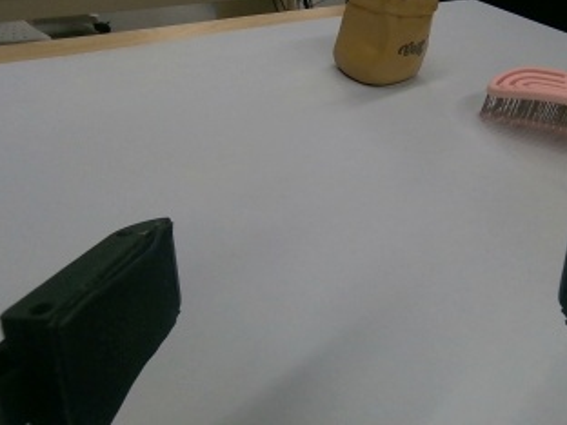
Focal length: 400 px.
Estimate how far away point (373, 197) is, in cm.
23.4
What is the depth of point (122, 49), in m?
0.346
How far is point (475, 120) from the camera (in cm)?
32.1
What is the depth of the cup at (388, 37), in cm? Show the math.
Physical size: about 7.8 cm
Edge pixels: (337, 37), (427, 37)
Apparent size = 427 - 337 = 90 px
Depth = focal length * physical size / apparent size = 400 * 7.8 / 90 = 34.7 cm
